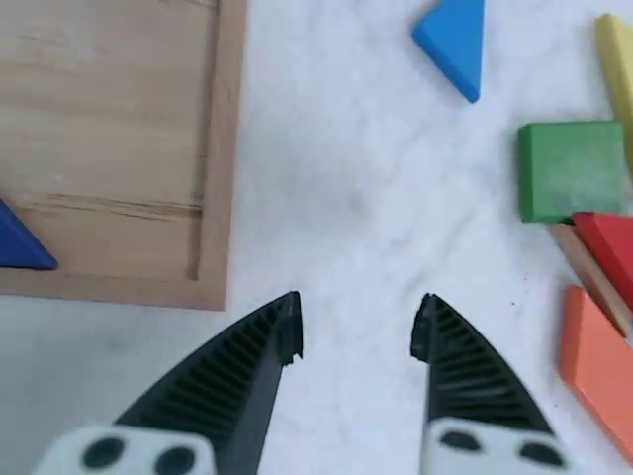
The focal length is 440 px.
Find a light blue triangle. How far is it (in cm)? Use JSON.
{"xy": [454, 45], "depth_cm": 15.5}
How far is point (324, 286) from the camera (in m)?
0.164
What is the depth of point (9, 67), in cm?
15.6
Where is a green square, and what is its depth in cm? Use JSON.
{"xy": [571, 168], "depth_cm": 15.8}
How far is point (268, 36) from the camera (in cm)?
16.0
